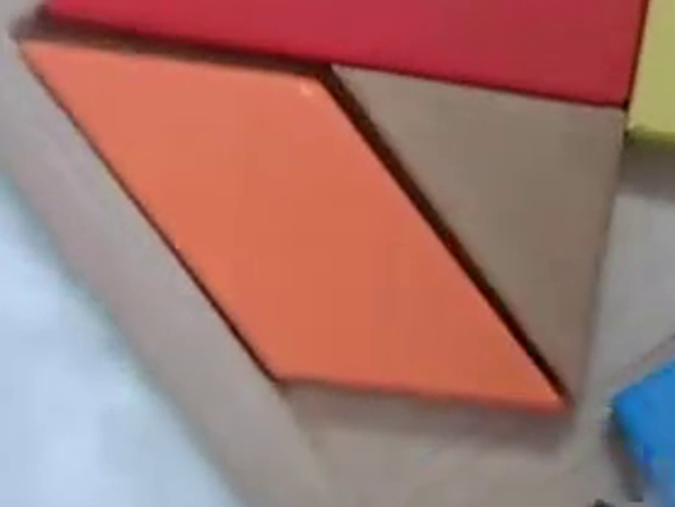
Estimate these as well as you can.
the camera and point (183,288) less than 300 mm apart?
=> Yes.
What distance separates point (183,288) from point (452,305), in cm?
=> 3.2 cm.
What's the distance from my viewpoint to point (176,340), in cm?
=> 13.8 cm.
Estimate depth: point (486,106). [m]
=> 0.130 m.
